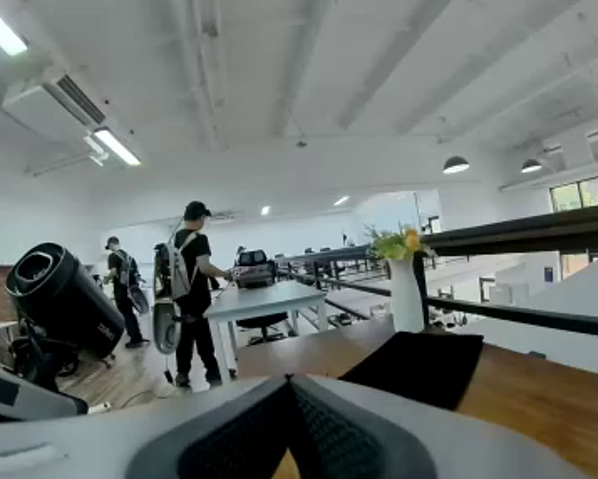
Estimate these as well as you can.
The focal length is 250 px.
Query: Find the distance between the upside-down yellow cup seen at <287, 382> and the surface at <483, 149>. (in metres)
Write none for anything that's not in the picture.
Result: none
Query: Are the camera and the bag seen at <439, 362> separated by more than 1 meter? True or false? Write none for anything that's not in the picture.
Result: False
